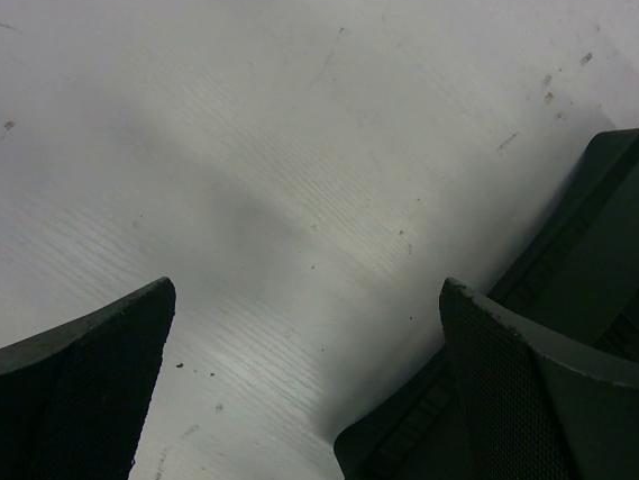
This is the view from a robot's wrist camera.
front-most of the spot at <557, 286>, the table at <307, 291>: The spot at <557, 286>.
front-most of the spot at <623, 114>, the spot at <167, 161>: The spot at <167, 161>.
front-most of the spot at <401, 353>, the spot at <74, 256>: The spot at <74, 256>.
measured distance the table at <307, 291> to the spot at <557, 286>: 13.7 centimeters.
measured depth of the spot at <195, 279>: 24.9 centimeters.
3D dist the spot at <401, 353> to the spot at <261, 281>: 10.3 centimeters.
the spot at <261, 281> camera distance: 25.7 centimeters.
